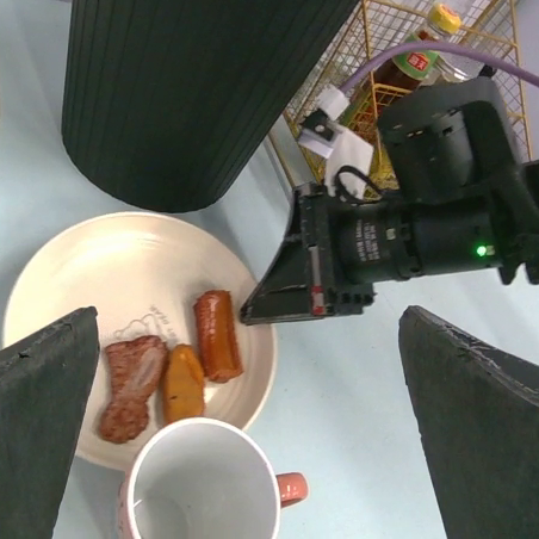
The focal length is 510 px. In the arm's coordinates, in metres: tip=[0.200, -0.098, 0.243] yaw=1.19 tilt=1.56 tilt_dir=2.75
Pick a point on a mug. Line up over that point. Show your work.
Mug: pixel (202, 490)
Where the gripper would land: (134, 462)
Gap right in the picture: about 0.053 m
Gap up in the picture: about 0.006 m (measured parallel to the ground, though from here the point appears below the landing spot)
Picture right, in the arm's axes = (cos(yaw), sin(yaw)) = (cos(1.19), sin(1.19)) = (0.372, 0.928)
Picture up, in the arm's axes = (-sin(yaw), cos(yaw)) = (-0.928, 0.372)
Move = gap right * picture right + gap up * picture up = 0.053 * (0.372, 0.928) + 0.006 * (-0.928, 0.372) = (0.014, 0.051) m
Target = tip + move = (0.200, -0.098) + (0.014, 0.051) = (0.214, -0.047) m
Length of the move = sqrt(0.014^2 + 0.051^2) = 0.053 m
Lined up before moving (within 0.02 m)? 0.053 >= 0.02, so no
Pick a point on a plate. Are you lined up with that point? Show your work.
Plate: pixel (131, 264)
Where the gripper would land: (134, 462)
Gap right in the picture: about -0.010 m
Gap up in the picture: about 0.178 m
Picture right, in the arm's axes = (cos(yaw), sin(yaw)) = (cos(1.19), sin(1.19)) = (0.372, 0.928)
Picture up, in the arm's axes = (-sin(yaw), cos(yaw)) = (-0.928, 0.372)
Move = gap right * picture right + gap up * picture up = -0.010 * (0.372, 0.928) + 0.178 * (-0.928, 0.372) = (-0.169, 0.057) m
Target = tip + move = (0.200, -0.098) + (-0.169, 0.057) = (0.031, -0.041) m
Length of the move = sqrt((-0.169)^2 + 0.057^2) = 0.178 m
Lined up (within 0.02 m)? 0.178 >= 0.02, so no
